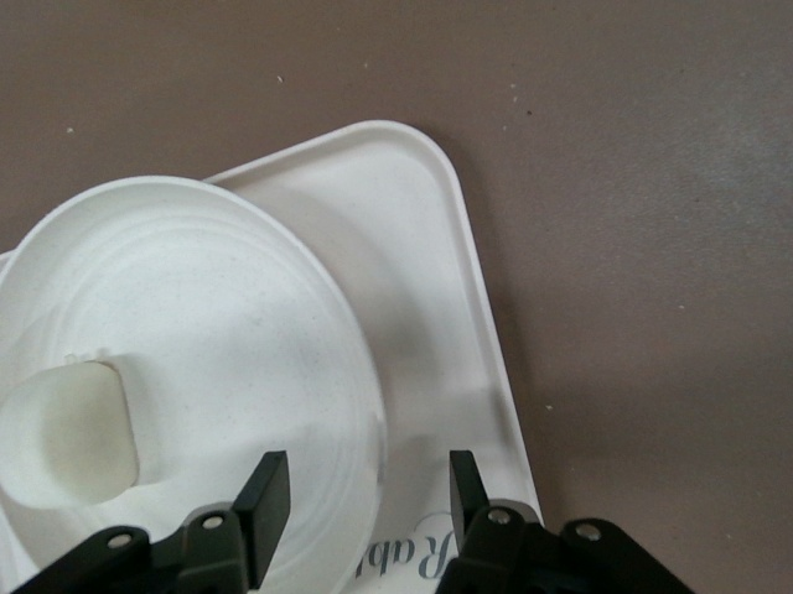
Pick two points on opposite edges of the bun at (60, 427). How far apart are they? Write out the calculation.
Real span: about 5.7 cm
Edge pixels: (51, 369), (74, 505)
Span in the image = sqrt((74 - 51)^2 + (505 - 369)^2) = 138 px
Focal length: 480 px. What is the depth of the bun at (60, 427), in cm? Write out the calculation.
Depth = focal length * real span / span in the image = 480 * 5.7 / 138 = 19.8 cm
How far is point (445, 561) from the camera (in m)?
0.190
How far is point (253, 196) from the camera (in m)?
0.203
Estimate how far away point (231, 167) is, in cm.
21.0
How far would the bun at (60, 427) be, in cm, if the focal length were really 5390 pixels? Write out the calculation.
Depth = focal length * real span / span in the image = 5390 * 5.7 / 138 = 222.6 cm
